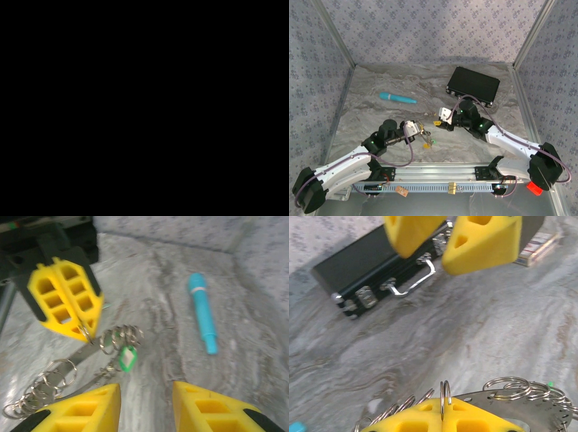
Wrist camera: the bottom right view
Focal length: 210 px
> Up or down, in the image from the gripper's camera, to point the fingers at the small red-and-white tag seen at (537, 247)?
Camera frame says up.
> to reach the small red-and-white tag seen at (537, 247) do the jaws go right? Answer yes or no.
yes
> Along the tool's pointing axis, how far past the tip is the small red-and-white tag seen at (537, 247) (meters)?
I'd say 0.331 m.
